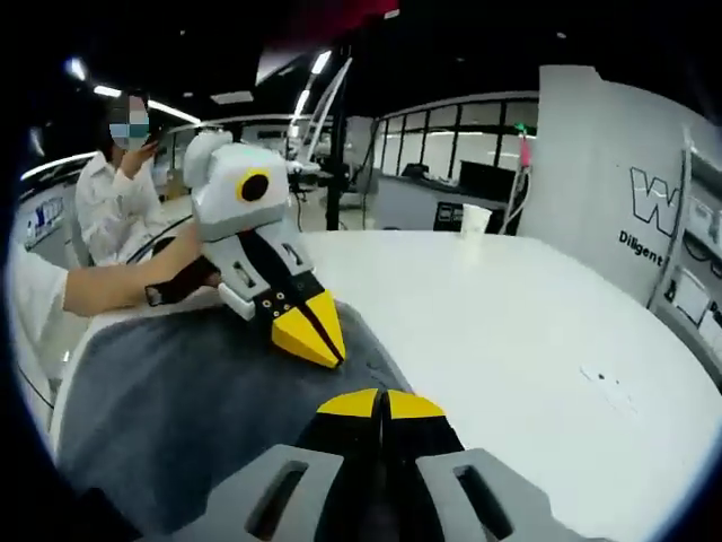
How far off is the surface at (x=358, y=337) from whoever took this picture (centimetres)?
20.4
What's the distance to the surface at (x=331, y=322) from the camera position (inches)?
6.4
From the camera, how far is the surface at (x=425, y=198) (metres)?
2.025
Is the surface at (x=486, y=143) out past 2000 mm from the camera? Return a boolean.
True
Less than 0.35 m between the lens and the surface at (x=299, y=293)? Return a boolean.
True
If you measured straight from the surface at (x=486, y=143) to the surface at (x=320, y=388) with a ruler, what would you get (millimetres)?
4194
